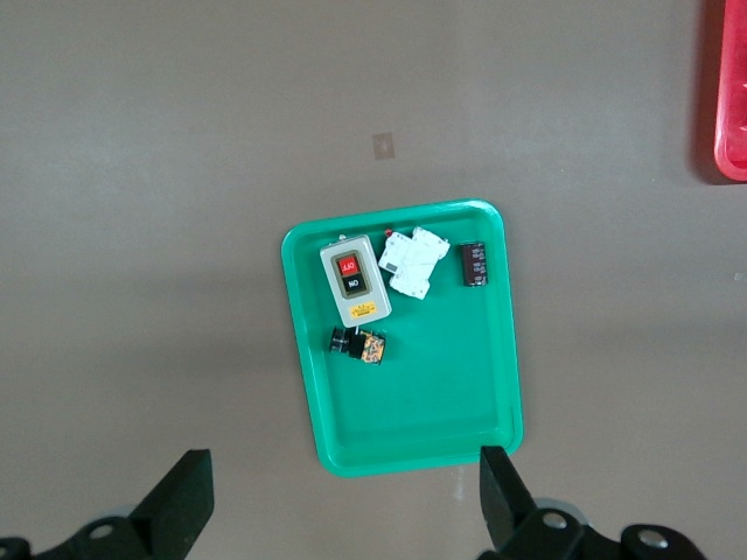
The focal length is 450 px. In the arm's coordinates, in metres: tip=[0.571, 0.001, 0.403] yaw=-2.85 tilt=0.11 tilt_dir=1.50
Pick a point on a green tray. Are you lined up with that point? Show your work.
Green tray: at (441, 397)
Where the gripper would land: (380, 280)
Gap right in the image ≈ 0.076 m
Gap up in the image ≈ -0.164 m
Image right, in the arm's axes = (cos(yaw), sin(yaw)) = (cos(-2.85), sin(-2.85)) = (-0.958, -0.287)
Image up, in the arm's axes = (-sin(yaw), cos(yaw)) = (0.287, -0.958)
Move = gap right × image right + gap up × image up = 0.076 × (-0.958, -0.287) + (-0.164) × (0.287, -0.958) = (-0.120, 0.135) m
Target = tip + move = (0.571, 0.001) + (-0.120, 0.135) = (0.451, 0.136) m
Distance to move = √((-0.120)² + 0.135²) = 0.181 m
Lined up (within 0.02 m)? 0.181 ≥ 0.02, so no
